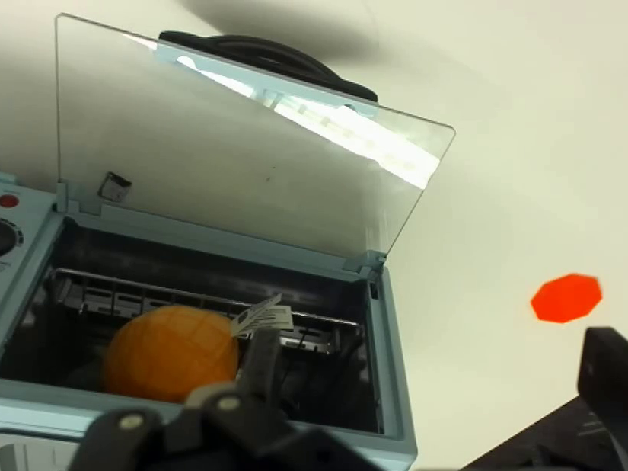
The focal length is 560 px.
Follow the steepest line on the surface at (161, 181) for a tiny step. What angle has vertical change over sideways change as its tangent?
About 0 degrees
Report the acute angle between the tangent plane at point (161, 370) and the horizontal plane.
About 54 degrees
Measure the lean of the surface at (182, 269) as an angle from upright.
About 54 degrees
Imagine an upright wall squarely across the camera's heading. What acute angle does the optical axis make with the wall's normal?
About 49 degrees
